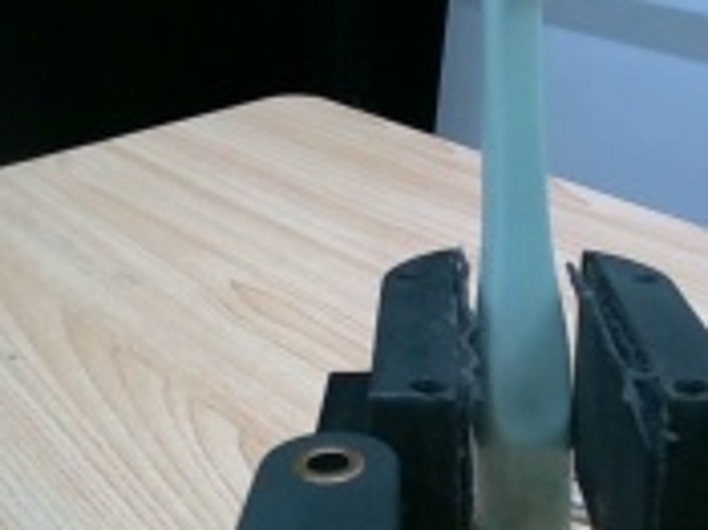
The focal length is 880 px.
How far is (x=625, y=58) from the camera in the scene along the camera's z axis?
142.4 cm

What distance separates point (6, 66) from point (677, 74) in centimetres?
104.7

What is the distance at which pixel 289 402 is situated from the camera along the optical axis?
27.1 centimetres

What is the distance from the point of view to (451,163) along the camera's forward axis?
17.83 inches

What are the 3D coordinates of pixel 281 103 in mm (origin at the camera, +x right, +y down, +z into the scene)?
(-42, -97, 535)

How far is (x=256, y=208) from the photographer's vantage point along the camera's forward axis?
40.1 centimetres

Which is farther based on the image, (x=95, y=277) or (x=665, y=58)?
(x=665, y=58)

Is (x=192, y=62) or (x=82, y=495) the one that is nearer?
(x=82, y=495)

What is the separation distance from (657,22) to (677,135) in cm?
18.6

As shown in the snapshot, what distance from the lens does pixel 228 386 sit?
0.280 m

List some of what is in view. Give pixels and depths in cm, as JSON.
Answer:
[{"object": "toothbrush", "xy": [519, 192], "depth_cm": 9.8}]

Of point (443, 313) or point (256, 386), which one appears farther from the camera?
point (256, 386)

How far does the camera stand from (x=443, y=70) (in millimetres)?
1583

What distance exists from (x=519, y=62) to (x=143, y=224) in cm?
30.3

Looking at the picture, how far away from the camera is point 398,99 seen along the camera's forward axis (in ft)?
5.061

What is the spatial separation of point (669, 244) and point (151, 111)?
1.338 meters

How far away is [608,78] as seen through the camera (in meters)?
1.454

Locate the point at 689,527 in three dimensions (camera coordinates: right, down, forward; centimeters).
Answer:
(2.9, 2.3, 7.4)
